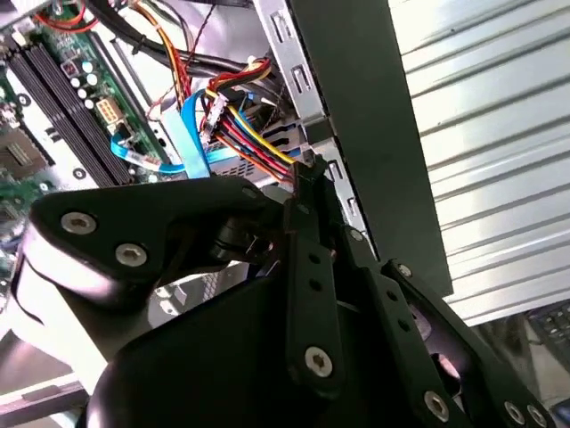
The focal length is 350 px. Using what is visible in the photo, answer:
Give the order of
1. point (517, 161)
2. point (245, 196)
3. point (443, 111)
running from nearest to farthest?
1. point (245, 196)
2. point (443, 111)
3. point (517, 161)

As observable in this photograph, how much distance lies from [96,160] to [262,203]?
27.1 cm

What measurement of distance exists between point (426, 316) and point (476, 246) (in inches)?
14.19

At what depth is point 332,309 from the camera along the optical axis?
0.260 feet

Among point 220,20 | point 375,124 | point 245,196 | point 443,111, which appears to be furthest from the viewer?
point 443,111

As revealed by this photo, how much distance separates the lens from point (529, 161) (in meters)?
0.362

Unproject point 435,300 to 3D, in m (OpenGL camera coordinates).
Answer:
(0.048, -0.028, -0.112)

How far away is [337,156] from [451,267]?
328 millimetres

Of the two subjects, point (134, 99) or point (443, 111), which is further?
point (443, 111)

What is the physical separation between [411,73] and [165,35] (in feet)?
0.692

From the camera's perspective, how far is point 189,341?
6.4 centimetres

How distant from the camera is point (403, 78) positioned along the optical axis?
14.9 centimetres

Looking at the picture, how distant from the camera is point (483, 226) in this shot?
402 mm

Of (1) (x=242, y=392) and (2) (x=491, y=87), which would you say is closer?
(1) (x=242, y=392)

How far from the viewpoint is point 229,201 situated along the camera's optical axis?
0.343ft

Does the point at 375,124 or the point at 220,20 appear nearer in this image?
the point at 375,124

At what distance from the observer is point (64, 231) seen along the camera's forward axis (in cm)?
6.7

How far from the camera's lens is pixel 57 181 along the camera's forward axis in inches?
13.46

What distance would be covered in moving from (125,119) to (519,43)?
0.353m

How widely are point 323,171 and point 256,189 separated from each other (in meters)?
0.055

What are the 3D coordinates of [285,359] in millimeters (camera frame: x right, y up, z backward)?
(0, -26, -62)

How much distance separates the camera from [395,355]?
7.5cm

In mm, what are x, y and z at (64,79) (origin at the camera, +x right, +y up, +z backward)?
(-182, 110, -290)
